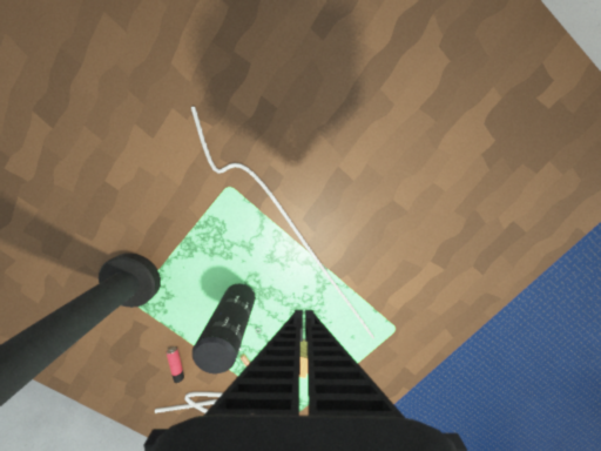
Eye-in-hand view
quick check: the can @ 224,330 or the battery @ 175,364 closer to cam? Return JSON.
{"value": "can"}
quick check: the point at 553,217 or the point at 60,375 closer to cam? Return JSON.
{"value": "point at 553,217"}
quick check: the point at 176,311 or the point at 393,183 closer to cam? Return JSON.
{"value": "point at 393,183"}
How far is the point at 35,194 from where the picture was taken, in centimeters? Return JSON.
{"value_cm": 36.0}
